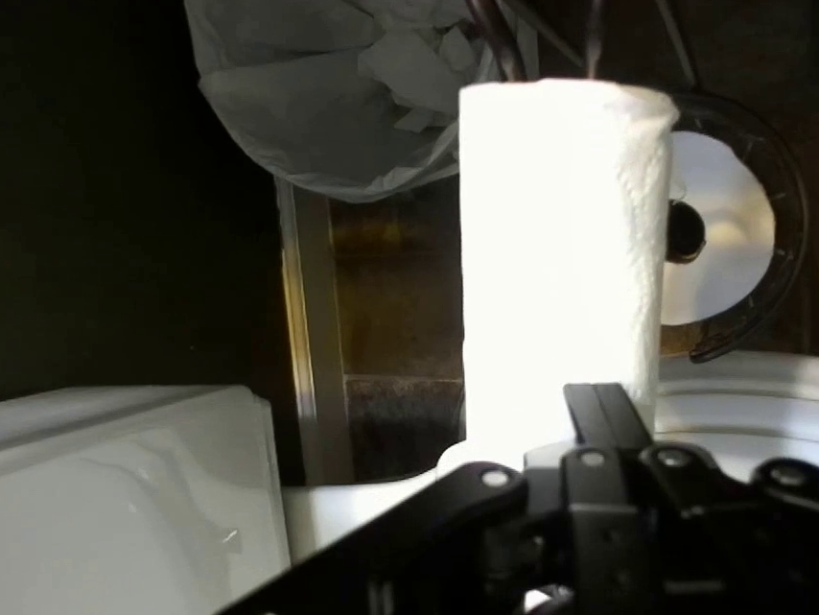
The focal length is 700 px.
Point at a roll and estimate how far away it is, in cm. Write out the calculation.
Pixel: (556, 249)
Opposite edges: (461, 264), (663, 264)
Size in pixels = 663 − 461 = 202 px
Real size ≈ 5.1 cm
Distance from the camera = focal length × real size / size in pixels = 700 × 5.1 / 202 = 17.7 cm
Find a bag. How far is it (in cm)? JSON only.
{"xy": [302, 97], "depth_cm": 66.2}
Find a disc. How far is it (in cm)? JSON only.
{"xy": [732, 220], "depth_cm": 47.1}
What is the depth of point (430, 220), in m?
0.842
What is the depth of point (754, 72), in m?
0.711
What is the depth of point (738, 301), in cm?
45.8
